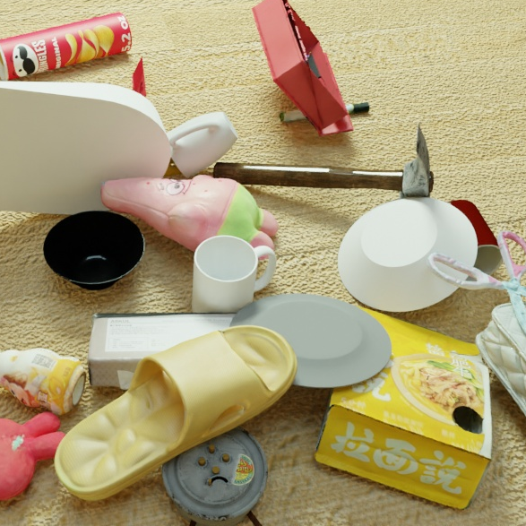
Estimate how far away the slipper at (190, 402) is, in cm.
81.3
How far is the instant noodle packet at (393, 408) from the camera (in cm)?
90.3
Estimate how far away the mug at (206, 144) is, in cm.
114.1
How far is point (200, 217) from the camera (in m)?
1.01
